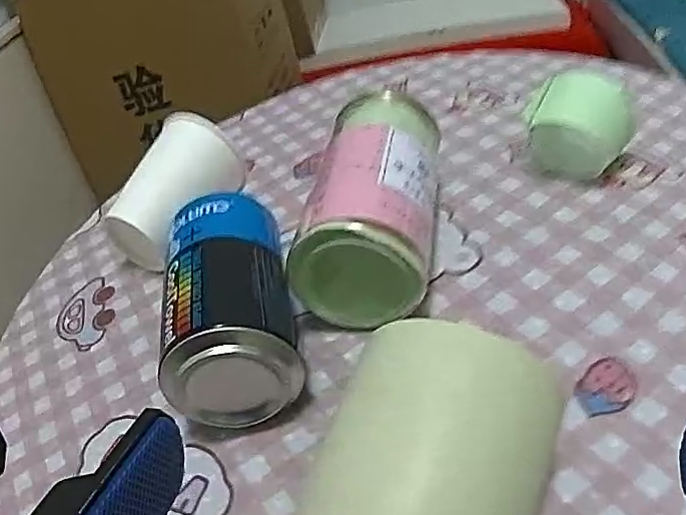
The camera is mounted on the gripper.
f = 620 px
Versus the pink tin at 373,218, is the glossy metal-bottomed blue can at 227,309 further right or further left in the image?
Left
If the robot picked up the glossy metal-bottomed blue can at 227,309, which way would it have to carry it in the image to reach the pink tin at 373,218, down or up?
Up
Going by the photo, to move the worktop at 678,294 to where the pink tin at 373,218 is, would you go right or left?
Left
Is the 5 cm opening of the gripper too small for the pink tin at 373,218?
Yes
